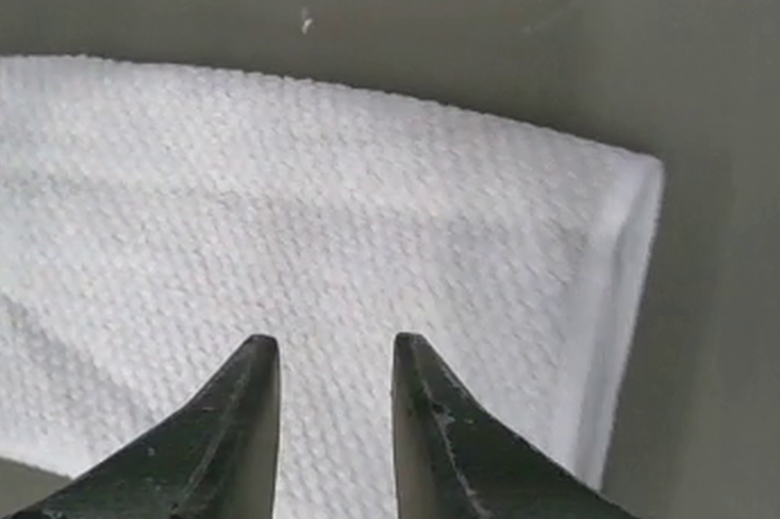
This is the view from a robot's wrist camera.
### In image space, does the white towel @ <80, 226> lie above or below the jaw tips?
above

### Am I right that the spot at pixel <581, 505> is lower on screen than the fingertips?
yes

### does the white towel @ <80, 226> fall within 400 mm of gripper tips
yes

